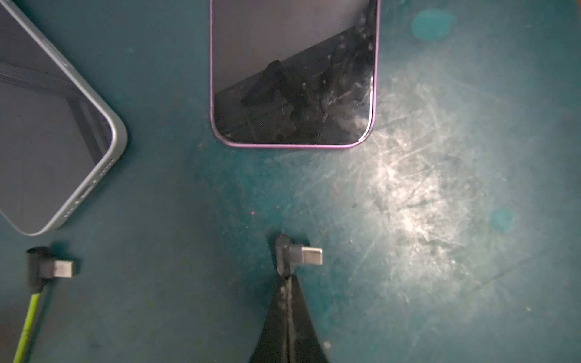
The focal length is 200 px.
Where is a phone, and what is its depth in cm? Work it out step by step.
Location: (293, 53)
Endpoints: (211, 74), (376, 74)
Size in the image = 376 - 211 = 165 px
Real size ≈ 7.2 cm
Distance from the camera = focal length × real size / size in the image = 200 × 7.2 / 165 = 8.7 cm
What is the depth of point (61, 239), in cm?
10.0
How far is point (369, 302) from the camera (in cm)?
9.3
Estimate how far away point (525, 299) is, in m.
0.089
